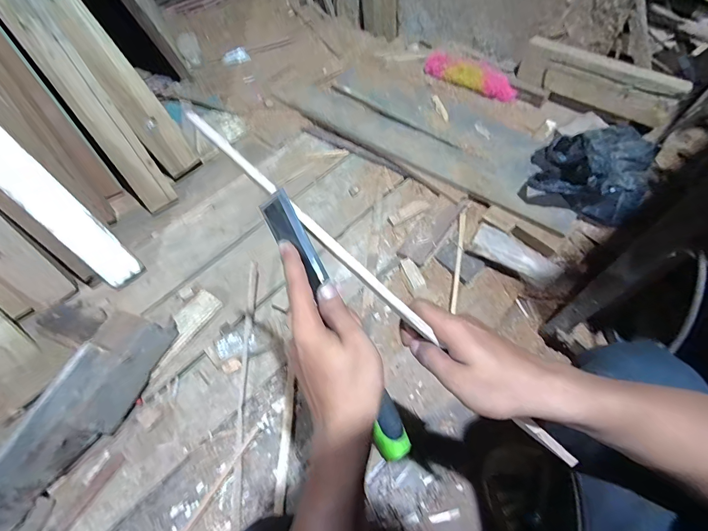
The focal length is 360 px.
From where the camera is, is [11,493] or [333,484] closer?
[333,484]

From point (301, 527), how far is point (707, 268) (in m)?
0.585

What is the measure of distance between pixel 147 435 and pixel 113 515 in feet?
0.450

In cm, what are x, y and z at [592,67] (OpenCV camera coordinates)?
(63.9, -53.1, 97.8)

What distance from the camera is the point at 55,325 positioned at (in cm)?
83.6

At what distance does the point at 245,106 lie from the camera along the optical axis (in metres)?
1.245

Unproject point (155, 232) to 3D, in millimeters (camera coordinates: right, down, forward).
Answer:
(-547, -90, 1004)

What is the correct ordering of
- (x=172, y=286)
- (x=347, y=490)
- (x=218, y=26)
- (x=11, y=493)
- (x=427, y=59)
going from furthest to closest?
(x=218, y=26), (x=427, y=59), (x=172, y=286), (x=11, y=493), (x=347, y=490)

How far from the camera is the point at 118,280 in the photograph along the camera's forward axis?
89.6 cm

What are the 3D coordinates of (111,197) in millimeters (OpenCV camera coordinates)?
(-694, -195, 1041)

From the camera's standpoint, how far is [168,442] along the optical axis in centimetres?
73.1

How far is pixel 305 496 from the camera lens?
27.2 centimetres

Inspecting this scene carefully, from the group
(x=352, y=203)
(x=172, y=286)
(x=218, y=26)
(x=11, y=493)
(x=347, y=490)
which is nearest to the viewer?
(x=347, y=490)

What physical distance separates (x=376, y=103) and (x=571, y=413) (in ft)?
3.557

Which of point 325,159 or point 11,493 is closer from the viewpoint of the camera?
point 11,493

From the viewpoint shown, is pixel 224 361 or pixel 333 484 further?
pixel 224 361

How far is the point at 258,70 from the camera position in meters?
1.321

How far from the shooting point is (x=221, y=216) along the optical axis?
1.024m

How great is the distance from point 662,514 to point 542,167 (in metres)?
0.798

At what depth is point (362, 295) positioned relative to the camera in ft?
2.823

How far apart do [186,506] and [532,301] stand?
0.832 meters

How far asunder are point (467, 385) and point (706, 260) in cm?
43.9

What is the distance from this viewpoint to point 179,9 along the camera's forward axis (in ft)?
5.014
